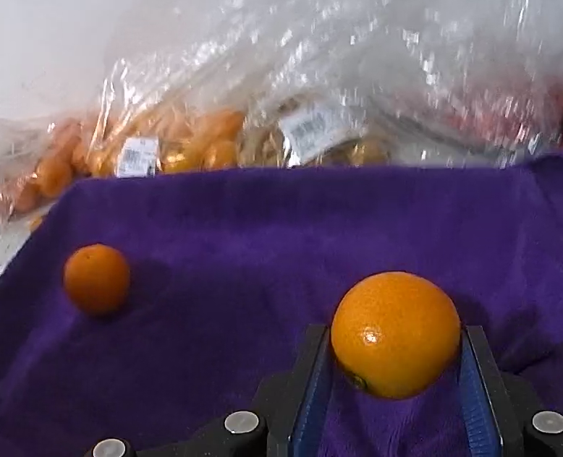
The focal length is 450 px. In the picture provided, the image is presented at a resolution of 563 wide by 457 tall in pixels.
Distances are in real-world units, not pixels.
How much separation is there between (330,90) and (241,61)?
0.10 m

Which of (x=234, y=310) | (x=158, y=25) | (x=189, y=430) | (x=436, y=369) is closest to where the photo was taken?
(x=436, y=369)

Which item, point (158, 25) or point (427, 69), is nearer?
point (427, 69)

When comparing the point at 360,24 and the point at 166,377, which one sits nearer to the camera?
the point at 166,377

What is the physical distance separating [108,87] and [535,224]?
0.38 metres

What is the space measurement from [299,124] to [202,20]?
14.4cm

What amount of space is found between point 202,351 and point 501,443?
0.580 feet

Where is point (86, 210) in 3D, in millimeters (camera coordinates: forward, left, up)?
(323, 153, 13)

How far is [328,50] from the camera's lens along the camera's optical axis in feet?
0.99

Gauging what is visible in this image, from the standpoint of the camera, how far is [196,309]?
0.24 m

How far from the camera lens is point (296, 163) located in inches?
11.55

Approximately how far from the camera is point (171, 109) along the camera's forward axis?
36.8 cm

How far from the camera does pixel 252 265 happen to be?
0.847 ft

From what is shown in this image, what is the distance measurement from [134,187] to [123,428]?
6.69 inches

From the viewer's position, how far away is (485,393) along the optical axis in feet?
0.26

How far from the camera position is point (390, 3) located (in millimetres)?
278

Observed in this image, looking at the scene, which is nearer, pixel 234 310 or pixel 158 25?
pixel 234 310

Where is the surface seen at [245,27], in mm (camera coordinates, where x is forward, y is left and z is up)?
(343, 36, 164)

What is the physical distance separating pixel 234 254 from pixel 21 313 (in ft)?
0.54

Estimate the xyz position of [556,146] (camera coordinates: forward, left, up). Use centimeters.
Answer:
(22.2, -15.9, 4.9)

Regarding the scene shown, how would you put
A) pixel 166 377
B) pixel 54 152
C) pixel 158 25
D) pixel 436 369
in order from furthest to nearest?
1. pixel 54 152
2. pixel 158 25
3. pixel 166 377
4. pixel 436 369

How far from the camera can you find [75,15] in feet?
1.35

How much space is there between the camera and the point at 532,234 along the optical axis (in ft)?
0.59
